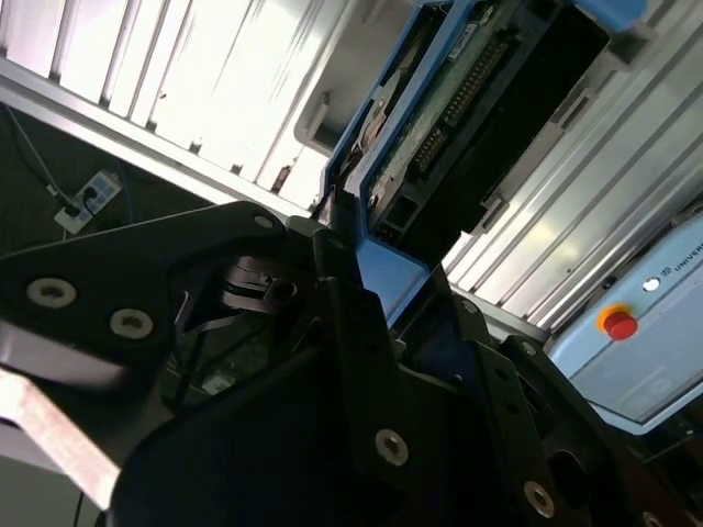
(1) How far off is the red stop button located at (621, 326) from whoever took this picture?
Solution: Approximately 43.7 cm.
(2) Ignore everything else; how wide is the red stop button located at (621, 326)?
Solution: Close to 3.1 cm.
